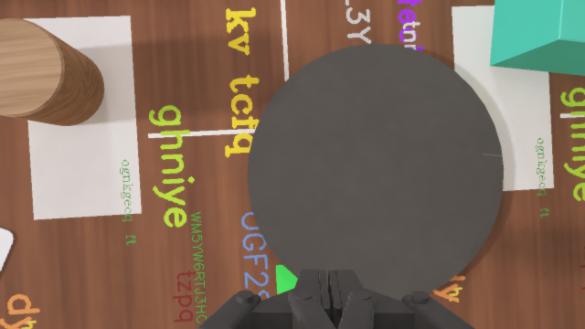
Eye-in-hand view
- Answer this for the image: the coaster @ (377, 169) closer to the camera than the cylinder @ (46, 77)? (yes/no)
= no
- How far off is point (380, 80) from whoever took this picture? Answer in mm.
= 207
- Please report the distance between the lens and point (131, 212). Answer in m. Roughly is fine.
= 0.20
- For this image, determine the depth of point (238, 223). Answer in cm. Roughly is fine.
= 21
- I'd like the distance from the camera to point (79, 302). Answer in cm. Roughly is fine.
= 20
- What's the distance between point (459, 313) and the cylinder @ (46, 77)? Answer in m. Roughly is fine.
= 0.18
